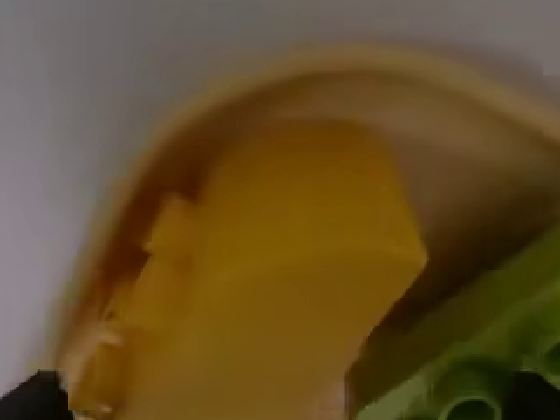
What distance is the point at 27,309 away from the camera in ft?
0.384

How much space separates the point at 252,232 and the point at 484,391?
4.0 centimetres

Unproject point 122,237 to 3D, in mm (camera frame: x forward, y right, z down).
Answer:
(109, -25, 4)

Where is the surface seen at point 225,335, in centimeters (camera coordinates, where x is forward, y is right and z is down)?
(8.1, -0.6, 1.5)

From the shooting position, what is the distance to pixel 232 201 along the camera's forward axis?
0.087m

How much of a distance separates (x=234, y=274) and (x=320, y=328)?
13 mm

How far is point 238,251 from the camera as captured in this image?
0.258 ft

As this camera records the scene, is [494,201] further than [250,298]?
Yes

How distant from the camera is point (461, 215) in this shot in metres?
0.109

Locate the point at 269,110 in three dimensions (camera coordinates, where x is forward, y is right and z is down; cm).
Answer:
(9.9, -0.2, -1.5)

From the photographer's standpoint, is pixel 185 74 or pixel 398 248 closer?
pixel 398 248

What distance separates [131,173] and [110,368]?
0.098ft

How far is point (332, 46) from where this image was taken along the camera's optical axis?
0.095 m

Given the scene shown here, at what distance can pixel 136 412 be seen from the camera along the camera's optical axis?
0.284 feet

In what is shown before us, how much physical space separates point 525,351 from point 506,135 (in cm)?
3.2

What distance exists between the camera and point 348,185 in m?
0.084

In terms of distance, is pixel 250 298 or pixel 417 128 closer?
pixel 250 298

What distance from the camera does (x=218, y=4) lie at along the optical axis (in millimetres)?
92

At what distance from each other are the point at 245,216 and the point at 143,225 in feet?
0.098

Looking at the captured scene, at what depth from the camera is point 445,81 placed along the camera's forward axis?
0.324 ft

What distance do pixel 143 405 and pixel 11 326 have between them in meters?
0.044
